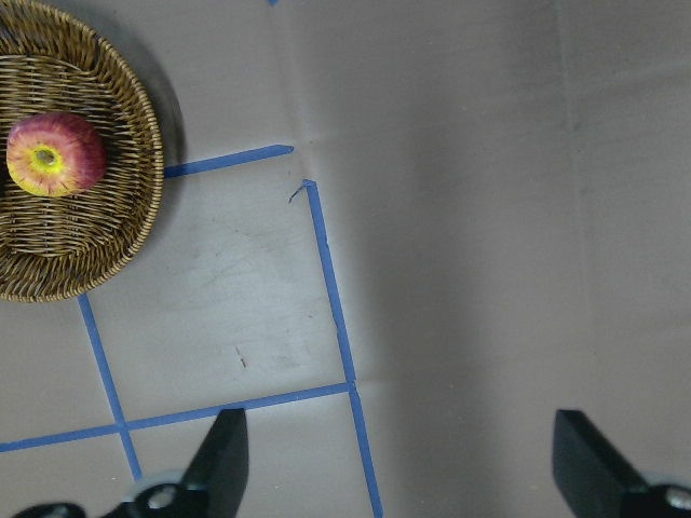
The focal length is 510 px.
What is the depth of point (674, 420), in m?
0.51
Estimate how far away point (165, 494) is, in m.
0.10
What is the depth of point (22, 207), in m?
0.46
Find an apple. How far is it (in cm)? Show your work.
Location: (56, 151)
Opposite edges: (56, 112), (56, 195)
Span in pixels = 195 - 112 = 83 px
Real span ≈ 6.4 cm
Distance = focal length × real span / span in pixels = 510 × 6.4 / 83 = 39.3 cm
